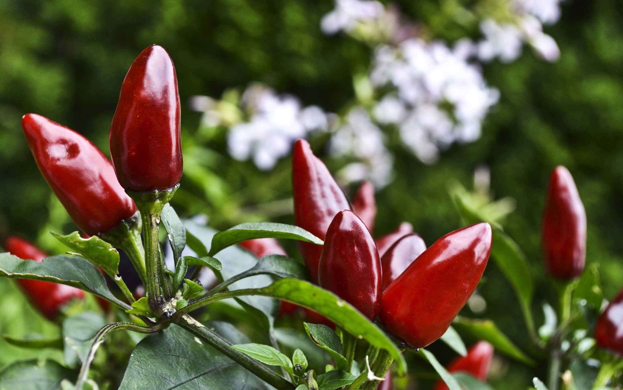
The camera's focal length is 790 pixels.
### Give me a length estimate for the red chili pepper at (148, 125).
3.4 centimetres

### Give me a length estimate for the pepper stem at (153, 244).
2.9 centimetres

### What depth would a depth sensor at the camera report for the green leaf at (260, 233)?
19.1 centimetres

